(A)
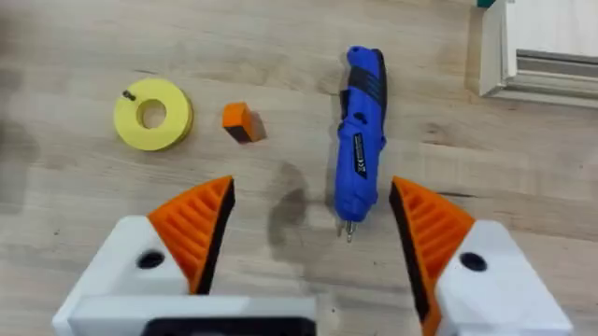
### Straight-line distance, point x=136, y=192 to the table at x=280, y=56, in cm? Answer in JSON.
{"value_cm": 24.5}

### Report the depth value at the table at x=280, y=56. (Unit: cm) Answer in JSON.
{"value_cm": 43.9}

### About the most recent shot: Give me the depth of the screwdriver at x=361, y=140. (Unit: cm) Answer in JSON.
{"value_cm": 37.9}

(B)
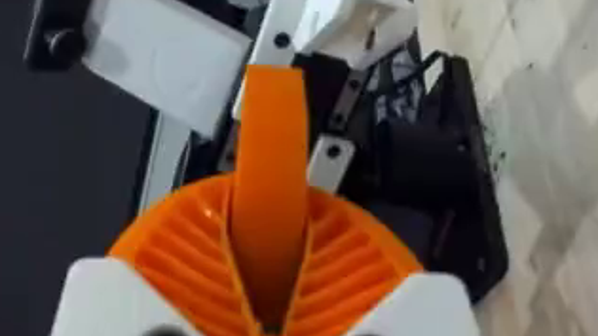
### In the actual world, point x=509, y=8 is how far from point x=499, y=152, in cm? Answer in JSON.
{"value_cm": 11.0}

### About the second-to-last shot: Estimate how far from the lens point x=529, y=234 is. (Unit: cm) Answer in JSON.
{"value_cm": 41.0}

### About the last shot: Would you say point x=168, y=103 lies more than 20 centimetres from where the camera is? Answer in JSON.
{"value": true}

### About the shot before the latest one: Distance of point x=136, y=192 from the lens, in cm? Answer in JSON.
{"value_cm": 41.3}

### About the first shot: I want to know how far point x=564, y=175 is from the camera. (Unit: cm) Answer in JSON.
{"value_cm": 42.0}

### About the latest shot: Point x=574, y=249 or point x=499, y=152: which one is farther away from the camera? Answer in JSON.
{"value": "point x=499, y=152"}

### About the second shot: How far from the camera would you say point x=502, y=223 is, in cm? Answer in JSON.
{"value_cm": 46.5}

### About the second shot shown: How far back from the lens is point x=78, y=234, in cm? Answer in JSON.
{"value_cm": 225.9}

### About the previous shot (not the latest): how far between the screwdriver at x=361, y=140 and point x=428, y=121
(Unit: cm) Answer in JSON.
{"value_cm": 11.0}

